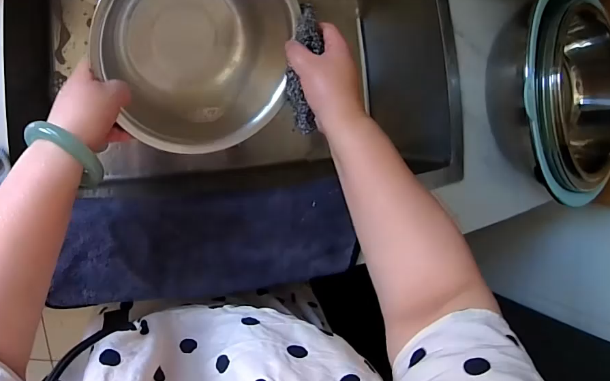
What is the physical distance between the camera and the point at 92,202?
41.4 cm

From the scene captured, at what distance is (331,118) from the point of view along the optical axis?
0.376 meters

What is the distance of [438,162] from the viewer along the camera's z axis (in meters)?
0.563

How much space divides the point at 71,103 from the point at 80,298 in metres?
0.229

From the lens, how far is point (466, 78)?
21.59 inches

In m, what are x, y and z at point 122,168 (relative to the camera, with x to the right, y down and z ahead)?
(-0.392, -0.039, 0.848)

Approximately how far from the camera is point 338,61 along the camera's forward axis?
38.5cm

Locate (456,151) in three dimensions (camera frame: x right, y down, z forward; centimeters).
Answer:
(21.4, -4.3, 56.1)

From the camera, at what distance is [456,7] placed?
53.4 cm

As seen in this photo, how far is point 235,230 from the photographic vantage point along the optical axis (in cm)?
44.1

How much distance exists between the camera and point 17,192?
249 millimetres

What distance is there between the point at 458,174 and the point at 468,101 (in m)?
0.100

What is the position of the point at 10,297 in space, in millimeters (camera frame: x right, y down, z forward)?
(-190, 86, 229)

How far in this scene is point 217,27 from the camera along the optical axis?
0.432m
